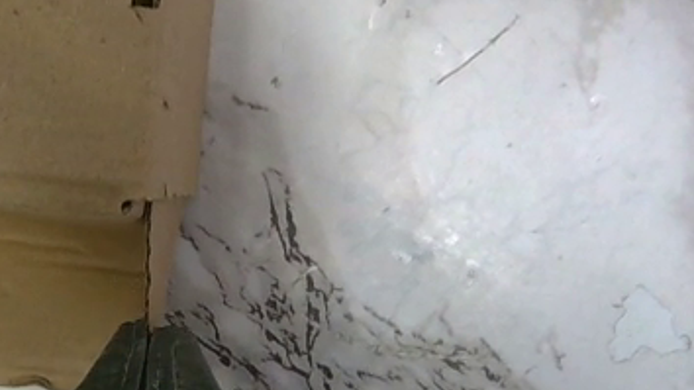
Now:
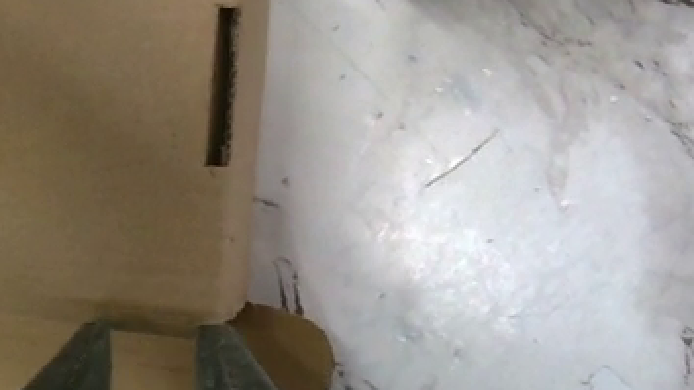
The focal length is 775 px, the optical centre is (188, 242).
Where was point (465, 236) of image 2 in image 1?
[481, 139]
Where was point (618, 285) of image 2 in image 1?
[656, 193]
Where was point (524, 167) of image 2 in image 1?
[549, 59]
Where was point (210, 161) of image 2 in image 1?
moved
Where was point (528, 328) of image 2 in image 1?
[552, 244]
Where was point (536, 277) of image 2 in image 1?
[562, 185]
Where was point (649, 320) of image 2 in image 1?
[692, 232]
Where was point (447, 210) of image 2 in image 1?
[461, 110]
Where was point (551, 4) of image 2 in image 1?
out of view
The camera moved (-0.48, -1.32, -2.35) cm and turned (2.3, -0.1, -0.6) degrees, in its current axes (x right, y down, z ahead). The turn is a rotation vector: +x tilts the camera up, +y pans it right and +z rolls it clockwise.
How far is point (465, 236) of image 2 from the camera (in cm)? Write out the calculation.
Match in image 1: (481, 139)
Lens distortion: small
With the camera's turn undone = (481, 139) rotated by (-2.3, 0.1, 0.6) degrees = (482, 174)
Parallax in y = 174 - 236 = -62 px
Pixels from centre = 174 - 242 = -68 px
Depth = (focal length * move down - pixels from centre * move ahead) / parallax = (775 * (-1.32) - (-68) * (-2.35)) / (-62) = (-1023 - 159.8) / (-62) = -1182.8 / (-62) = 19.1 cm
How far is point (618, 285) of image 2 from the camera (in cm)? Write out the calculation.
Match in image 1: (656, 193)
Lens distortion: small
With the camera's turn undone = (656, 193) rotated by (-2.3, 0.1, 0.6) degrees = (657, 229)
Parallax in y = 229 - 285 = -56 px
Pixels from centre = 229 - 242 = -13 px
Depth = (focal length * move down - pixels from centre * move ahead) / parallax = (775 * (-1.32) - (-13) * (-2.35)) / (-56) = (-1023 - 30.55) / (-56) = -1053.55 / (-56) = 18.8 cm
